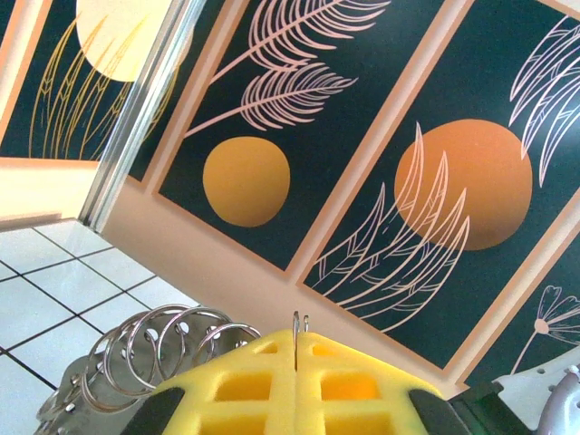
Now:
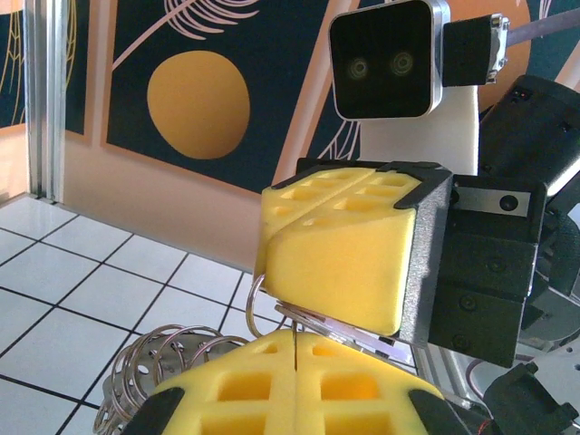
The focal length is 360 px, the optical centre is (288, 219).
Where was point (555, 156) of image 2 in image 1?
moved
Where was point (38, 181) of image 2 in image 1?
[88, 211]
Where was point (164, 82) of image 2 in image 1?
[223, 155]
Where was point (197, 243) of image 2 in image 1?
[208, 297]
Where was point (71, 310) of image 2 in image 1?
[86, 321]
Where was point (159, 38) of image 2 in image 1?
[229, 122]
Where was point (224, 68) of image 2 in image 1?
[275, 156]
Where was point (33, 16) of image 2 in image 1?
[139, 87]
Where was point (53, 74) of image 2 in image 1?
[137, 130]
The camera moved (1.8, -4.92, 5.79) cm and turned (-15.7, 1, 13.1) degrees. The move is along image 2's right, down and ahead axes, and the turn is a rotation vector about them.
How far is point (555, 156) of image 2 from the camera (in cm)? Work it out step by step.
In image 1: it moved, so can't triangulate
Depth ≈ 17.9 cm
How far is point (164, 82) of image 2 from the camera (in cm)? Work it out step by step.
In image 1: (223, 155)
Lens distortion: small
Without the rotation = (223, 155) rotated by (15.7, -1, -13.1) degrees = (185, 65)
Disparity in x = 185 − 164 = 21 px
Pixels from centre = 185 − 288 = -103 px
Depth = (focal length × move right − pixels from centre × move ahead) / disparity = (360 × 1.8 − (-103) × 5.79) / 21 = (648 − (-596.37)) / 21 = 1244.37 / 21 = 59.3 cm
